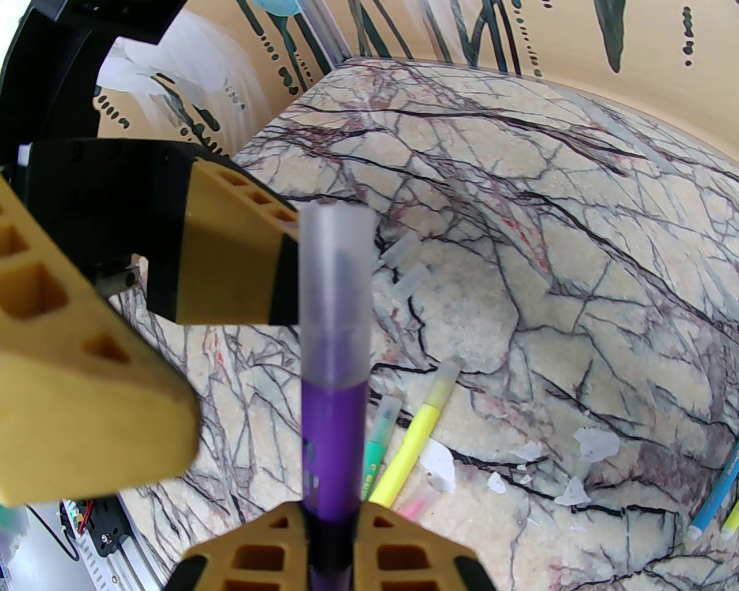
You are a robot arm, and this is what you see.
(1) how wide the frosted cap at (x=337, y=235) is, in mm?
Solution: 14
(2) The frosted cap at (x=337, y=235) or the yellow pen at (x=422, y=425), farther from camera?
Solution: yellow pen
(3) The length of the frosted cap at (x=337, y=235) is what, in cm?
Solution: 3.5
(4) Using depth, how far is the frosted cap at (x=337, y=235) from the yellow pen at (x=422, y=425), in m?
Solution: 0.210
